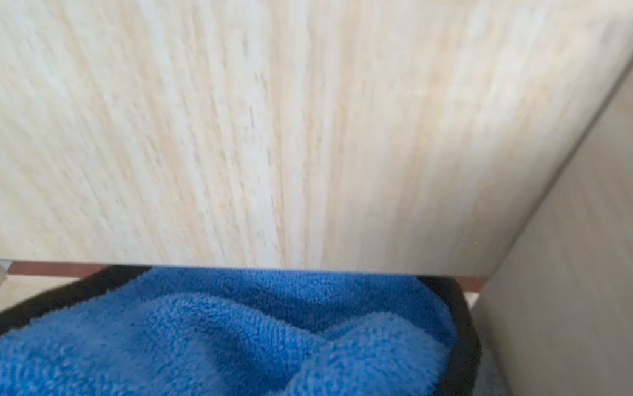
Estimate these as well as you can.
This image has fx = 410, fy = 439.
| camera-to-point (579, 350) distance | 9cm |
| camera range to point (148, 33) | 8cm |
| straight-line distance point (579, 350) to point (352, 99) | 7cm |
